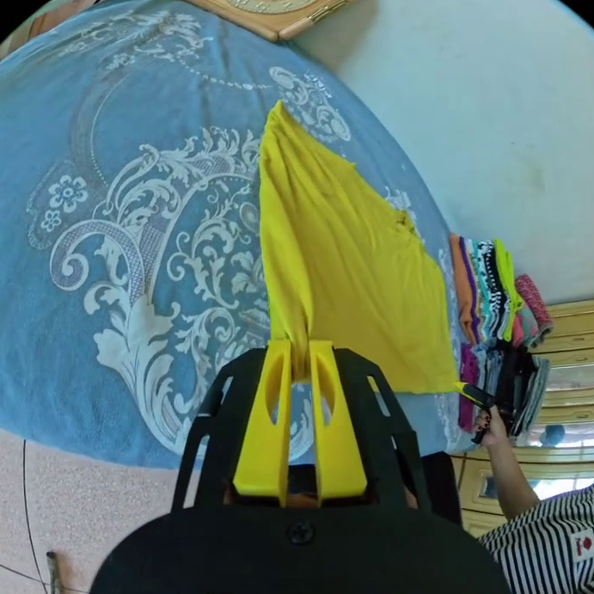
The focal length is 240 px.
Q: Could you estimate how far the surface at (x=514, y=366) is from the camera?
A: Looks like 1369 mm.
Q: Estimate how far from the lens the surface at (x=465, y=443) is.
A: 1167 mm or so.
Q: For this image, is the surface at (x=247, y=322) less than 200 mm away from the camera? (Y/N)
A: N
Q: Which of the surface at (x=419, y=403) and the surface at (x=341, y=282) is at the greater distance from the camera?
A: Farther: the surface at (x=419, y=403)
